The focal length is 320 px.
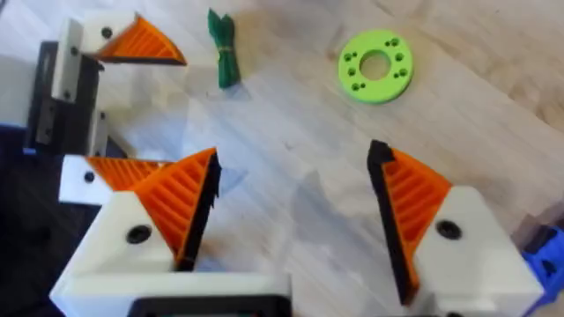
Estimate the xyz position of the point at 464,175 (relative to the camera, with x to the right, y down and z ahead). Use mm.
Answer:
(217, 26, 391)

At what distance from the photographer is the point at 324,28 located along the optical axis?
42.9 cm

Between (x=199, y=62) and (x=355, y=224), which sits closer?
(x=355, y=224)

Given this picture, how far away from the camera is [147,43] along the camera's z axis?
285mm

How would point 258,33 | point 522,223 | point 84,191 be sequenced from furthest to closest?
point 258,33 → point 522,223 → point 84,191

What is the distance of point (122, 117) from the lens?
0.489 meters

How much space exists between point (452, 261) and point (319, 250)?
1.044 feet

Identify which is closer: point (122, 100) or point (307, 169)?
point (307, 169)

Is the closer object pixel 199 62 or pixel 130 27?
pixel 130 27

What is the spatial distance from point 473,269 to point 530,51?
0.382 metres

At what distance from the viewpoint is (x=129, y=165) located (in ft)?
0.951

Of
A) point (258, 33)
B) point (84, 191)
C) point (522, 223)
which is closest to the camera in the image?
point (84, 191)

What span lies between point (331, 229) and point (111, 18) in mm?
335

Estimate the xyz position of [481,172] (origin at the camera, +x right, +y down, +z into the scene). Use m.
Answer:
(0.235, 0.022, 0.388)

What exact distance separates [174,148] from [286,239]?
20.8cm

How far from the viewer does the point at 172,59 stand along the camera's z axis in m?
0.288

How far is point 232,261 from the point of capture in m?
0.448

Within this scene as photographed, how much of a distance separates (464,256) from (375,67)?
1.074ft

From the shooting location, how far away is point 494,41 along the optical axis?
1.273 ft

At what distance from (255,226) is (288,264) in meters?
0.067

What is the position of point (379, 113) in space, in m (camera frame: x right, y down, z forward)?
(0.119, -0.052, 0.413)

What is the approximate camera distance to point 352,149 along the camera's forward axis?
16.50 inches

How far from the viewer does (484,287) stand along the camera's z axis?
10.8cm
